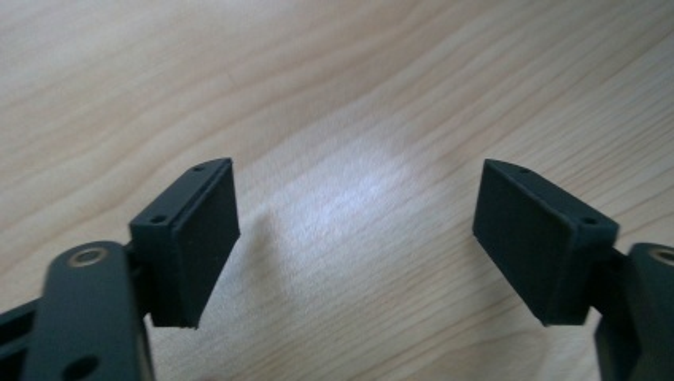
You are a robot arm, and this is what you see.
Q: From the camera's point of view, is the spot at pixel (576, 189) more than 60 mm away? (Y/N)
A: Y
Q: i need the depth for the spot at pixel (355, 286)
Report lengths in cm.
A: 10.9 cm
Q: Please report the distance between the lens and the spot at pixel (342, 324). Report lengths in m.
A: 0.105 m
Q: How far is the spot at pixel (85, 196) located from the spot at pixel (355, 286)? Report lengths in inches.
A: 4.0 in
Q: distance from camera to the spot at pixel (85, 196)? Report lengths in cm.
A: 12.3 cm
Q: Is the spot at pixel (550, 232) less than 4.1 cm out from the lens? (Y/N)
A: N
